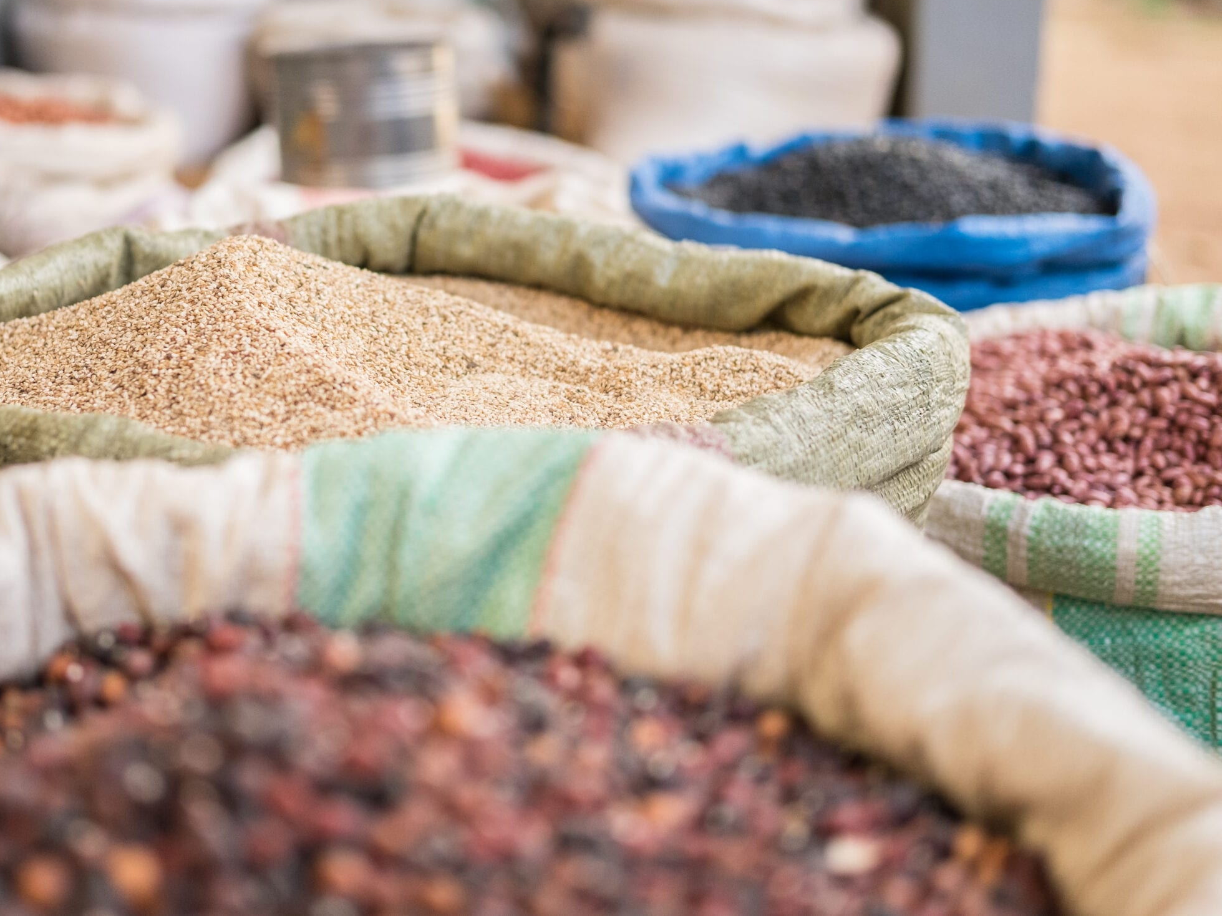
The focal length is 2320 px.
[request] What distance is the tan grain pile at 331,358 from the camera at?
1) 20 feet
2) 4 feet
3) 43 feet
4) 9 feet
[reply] 2
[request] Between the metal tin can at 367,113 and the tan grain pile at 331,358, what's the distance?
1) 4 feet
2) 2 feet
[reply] 2
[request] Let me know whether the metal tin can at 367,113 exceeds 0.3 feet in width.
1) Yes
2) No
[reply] 1
